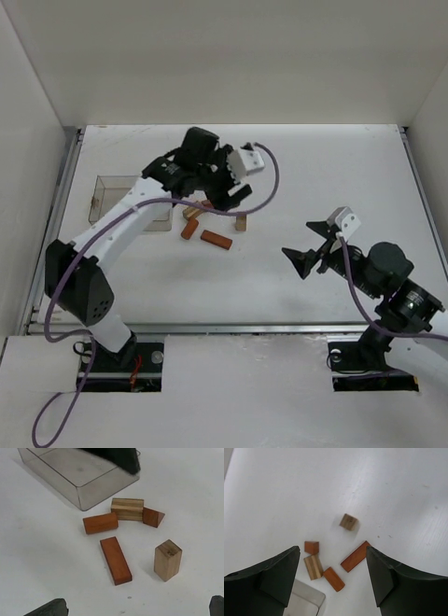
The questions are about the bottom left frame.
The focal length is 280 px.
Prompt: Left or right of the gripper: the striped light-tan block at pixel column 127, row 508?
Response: left

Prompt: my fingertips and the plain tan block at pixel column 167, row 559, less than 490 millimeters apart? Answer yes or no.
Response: yes

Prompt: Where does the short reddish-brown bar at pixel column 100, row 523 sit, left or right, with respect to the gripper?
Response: left

